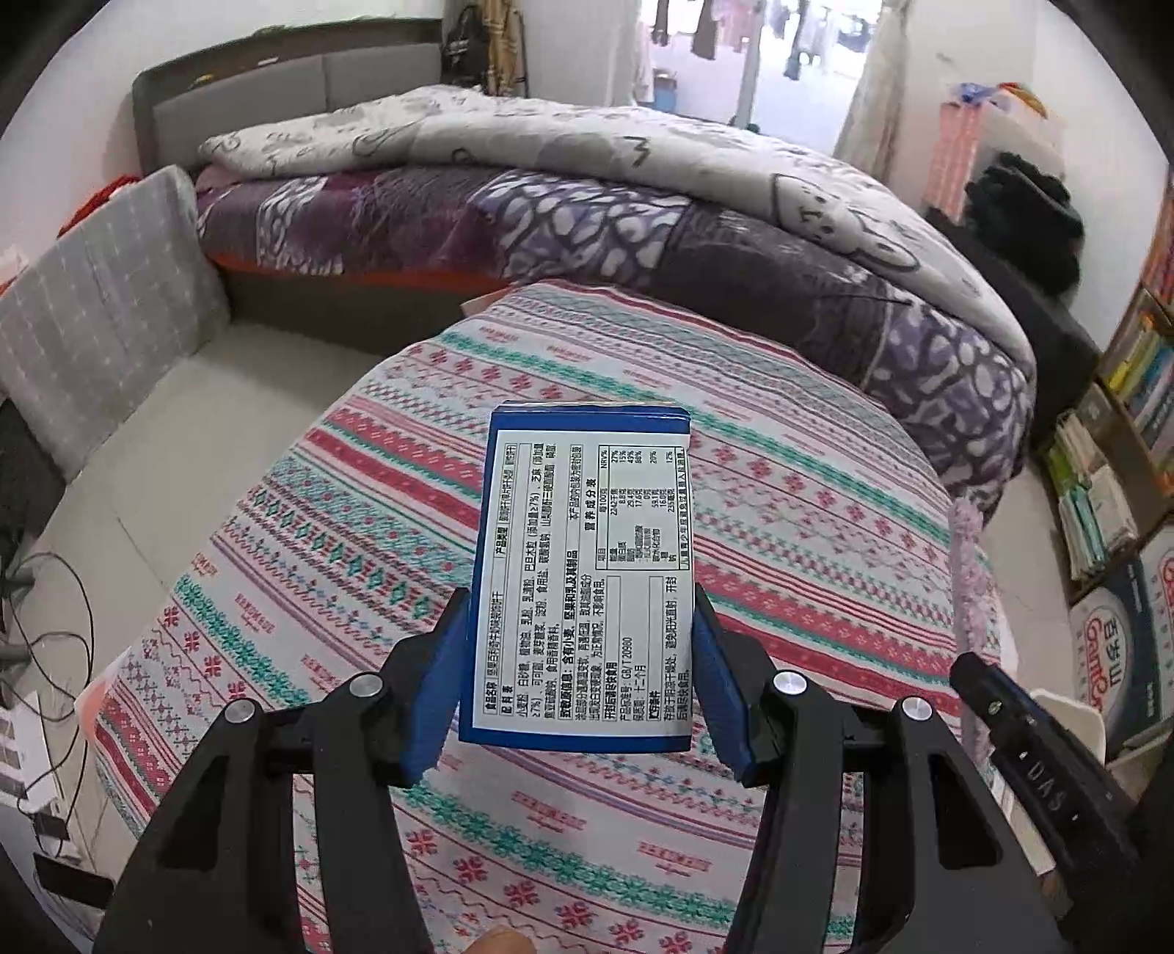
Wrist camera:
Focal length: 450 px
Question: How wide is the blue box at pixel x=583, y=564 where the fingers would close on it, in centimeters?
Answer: Around 5.6 cm.

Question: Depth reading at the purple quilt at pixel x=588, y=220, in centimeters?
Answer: Around 46.4 cm.

